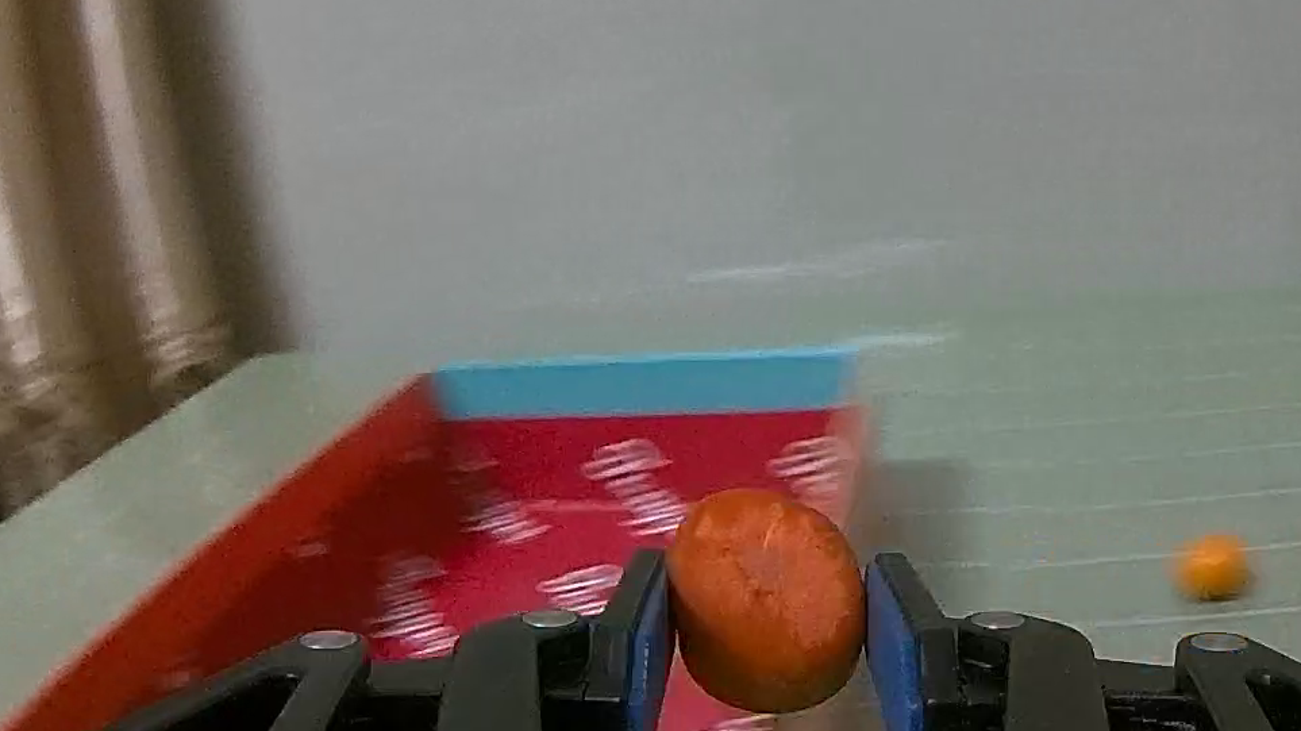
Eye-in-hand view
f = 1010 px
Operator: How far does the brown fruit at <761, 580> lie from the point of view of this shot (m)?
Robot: The z-distance from the camera to the brown fruit at <761, 580> is 0.129 m.
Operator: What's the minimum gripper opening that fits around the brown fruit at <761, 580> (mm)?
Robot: The width across the brown fruit at <761, 580> works out to 26 mm.
